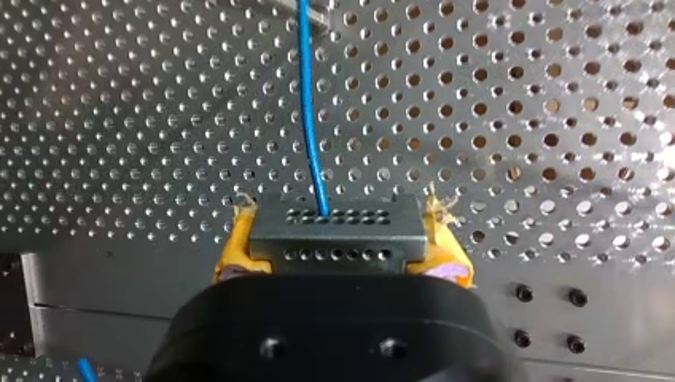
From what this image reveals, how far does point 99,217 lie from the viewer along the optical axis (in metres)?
0.406

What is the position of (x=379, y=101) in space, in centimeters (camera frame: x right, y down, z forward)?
(2.7, -7.0, 32.6)

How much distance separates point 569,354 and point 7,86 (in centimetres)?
49.1

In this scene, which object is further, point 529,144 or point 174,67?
point 174,67

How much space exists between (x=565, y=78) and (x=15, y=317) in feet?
1.618

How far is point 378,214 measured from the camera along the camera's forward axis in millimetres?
124

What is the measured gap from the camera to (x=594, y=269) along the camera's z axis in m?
0.303

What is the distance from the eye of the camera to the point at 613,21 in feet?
0.907

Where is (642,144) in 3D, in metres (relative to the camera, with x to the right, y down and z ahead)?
(0.178, -0.035, 0.283)

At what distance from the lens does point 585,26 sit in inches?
11.09

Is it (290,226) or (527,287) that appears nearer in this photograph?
(290,226)

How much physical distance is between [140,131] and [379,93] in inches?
7.87

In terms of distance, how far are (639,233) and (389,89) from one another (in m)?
0.178

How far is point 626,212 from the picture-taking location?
29.2 cm

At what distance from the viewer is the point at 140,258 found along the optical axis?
15.86 inches

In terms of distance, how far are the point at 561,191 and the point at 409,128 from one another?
103 millimetres

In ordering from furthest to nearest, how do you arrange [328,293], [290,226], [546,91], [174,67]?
[174,67] > [546,91] > [290,226] > [328,293]

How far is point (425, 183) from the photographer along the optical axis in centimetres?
32.7

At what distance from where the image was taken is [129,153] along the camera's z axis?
1.299 ft

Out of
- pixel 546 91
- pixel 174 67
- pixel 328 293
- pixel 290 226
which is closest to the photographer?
pixel 328 293

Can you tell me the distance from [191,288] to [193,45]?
0.195 m

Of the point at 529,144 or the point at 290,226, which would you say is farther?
the point at 529,144

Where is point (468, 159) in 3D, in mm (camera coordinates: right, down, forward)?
(85, -29, 316)
